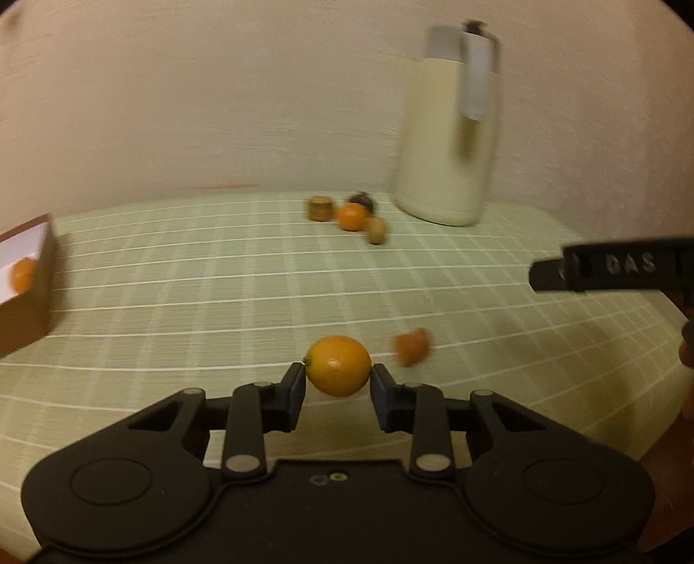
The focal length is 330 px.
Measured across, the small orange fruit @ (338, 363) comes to 30 mm.
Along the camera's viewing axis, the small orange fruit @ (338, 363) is 142 mm out.
